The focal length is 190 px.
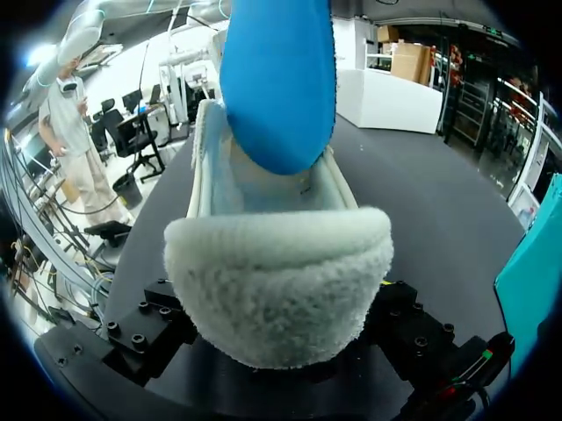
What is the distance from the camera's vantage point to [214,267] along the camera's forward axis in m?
0.041

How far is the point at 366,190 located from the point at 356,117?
26.8 cm

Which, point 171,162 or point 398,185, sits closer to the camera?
point 398,185

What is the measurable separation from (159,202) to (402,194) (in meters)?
0.322

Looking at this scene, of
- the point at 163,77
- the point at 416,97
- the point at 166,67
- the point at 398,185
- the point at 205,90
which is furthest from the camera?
the point at 205,90

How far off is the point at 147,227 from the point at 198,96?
4.236m

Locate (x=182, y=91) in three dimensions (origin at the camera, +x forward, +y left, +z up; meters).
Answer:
(1.527, 1.096, 1.263)

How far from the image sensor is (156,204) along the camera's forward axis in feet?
0.687

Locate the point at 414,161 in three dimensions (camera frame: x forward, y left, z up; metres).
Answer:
(0.268, -0.238, 0.082)

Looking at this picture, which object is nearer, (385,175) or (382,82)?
(385,175)

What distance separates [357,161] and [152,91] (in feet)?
7.163

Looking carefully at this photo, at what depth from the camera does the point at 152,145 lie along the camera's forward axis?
1479mm

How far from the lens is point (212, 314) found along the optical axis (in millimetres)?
43

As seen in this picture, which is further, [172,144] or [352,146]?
[172,144]

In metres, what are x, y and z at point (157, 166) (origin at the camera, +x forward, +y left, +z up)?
(1.776, 1.453, 0.475)

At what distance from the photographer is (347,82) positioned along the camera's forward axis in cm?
36.3

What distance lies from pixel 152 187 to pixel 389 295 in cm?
212.3

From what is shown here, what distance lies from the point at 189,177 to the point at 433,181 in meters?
0.382

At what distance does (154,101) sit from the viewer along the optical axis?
138.9cm

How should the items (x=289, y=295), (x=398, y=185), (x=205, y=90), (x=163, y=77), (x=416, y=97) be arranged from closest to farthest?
(x=289, y=295) < (x=398, y=185) < (x=416, y=97) < (x=163, y=77) < (x=205, y=90)

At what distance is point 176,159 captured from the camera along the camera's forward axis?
30.6 centimetres

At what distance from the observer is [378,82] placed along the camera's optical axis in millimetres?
300

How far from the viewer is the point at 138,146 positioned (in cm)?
150.0
